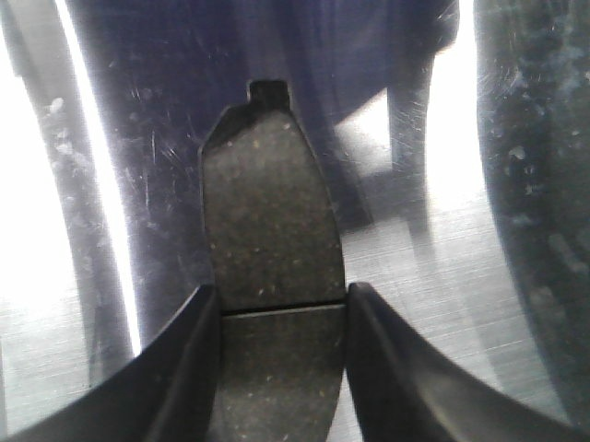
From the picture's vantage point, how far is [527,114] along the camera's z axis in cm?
32.3

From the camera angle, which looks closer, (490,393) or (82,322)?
(490,393)

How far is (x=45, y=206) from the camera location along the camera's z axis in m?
0.27

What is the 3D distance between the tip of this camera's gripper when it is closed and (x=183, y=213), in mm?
172

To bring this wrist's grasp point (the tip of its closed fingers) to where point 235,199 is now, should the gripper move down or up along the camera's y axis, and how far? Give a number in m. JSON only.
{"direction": "up", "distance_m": 0.031}

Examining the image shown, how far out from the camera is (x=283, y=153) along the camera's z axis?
0.11 m

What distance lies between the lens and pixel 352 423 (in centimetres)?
25.3

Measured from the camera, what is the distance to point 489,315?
28.1 centimetres

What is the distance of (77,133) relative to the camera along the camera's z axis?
286 millimetres

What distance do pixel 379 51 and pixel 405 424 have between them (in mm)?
295

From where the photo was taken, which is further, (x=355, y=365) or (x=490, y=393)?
(x=355, y=365)

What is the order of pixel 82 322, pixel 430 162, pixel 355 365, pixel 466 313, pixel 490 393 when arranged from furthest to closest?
pixel 430 162
pixel 466 313
pixel 82 322
pixel 355 365
pixel 490 393

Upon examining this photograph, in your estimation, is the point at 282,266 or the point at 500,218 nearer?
the point at 282,266

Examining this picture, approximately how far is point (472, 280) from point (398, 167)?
8.5 cm

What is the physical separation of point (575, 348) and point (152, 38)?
33.7cm

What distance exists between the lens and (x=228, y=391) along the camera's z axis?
0.12 m

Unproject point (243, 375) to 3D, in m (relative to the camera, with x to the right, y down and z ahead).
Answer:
(-0.011, 0.046, 0.121)

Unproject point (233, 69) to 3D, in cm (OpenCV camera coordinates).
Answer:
(-3.5, -9.0, 31.0)

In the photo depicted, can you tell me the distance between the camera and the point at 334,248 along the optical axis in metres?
0.12

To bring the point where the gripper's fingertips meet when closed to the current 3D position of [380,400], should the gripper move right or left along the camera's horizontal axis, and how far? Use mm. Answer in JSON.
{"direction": "right", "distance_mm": 18}

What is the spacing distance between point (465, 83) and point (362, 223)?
0.13m

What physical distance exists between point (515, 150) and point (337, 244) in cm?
24.8

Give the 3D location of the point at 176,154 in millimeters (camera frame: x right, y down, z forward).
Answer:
(-69, -30, 289)

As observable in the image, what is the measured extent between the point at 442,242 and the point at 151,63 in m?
0.22

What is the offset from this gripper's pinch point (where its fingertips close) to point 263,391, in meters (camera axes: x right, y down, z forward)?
(-0.006, 0.021, 0.002)

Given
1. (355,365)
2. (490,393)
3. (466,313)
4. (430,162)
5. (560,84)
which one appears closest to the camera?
(490,393)

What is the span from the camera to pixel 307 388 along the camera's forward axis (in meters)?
0.12
